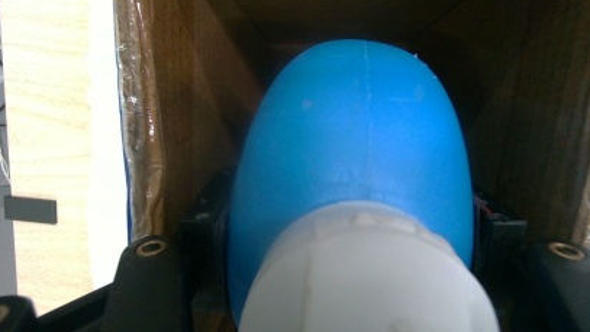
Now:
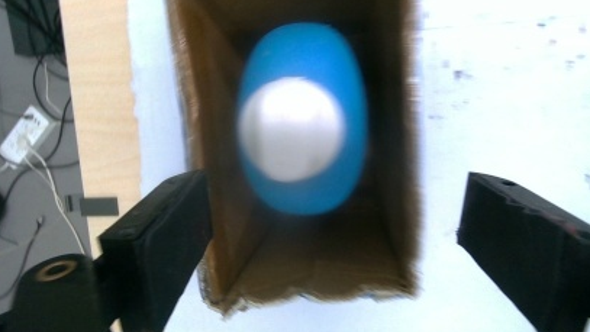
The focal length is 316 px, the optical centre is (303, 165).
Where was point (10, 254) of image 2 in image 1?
out of view
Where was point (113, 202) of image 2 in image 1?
[51, 206]
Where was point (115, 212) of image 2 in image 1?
[52, 220]
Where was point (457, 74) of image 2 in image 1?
hidden
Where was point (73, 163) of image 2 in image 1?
hidden
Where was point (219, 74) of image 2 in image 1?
[209, 94]
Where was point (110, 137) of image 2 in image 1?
[54, 123]
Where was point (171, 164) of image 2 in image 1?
hidden
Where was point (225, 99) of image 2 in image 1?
[214, 133]
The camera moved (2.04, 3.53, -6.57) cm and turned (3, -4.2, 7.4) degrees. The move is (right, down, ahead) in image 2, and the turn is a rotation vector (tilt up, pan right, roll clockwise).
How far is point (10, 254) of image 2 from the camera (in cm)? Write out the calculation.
Match in image 1: out of view, so can't triangulate
Depth ≈ 112.6 cm
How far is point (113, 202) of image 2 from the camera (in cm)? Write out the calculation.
Match in image 1: (51, 206)
Lens distortion: small
Corrected for the turn = (51, 206) rotated by (-3, 4.2, -7.4) degrees = (92, 250)
Parallax in y = 250 - 202 = 48 px
Pixels from centre = 250 - 165 = 85 px
Depth = (focal length × move down - pixels from centre × move ahead) / parallax = (316 × 3.53 - 85 × (-6.57)) / 48 = (1115.48 - (-558.45)) / 48 = 1673.93 / 48 = 34.9 cm
